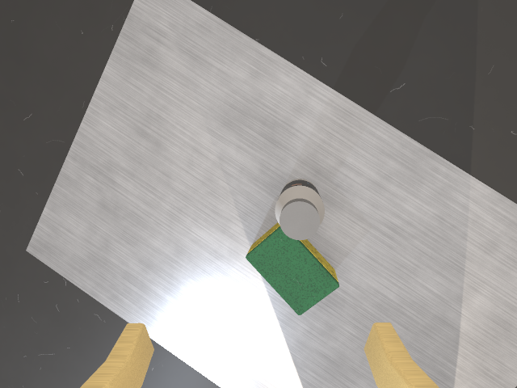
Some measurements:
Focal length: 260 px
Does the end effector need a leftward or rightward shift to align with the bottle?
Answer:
right
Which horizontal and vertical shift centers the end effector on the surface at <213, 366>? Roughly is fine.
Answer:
left by 2 in, down by 10 in
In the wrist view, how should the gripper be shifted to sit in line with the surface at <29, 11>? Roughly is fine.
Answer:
left by 11 in, up by 6 in
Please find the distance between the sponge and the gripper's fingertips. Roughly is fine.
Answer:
approx. 6 in
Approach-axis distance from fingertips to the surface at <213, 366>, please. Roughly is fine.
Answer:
approx. 4 in
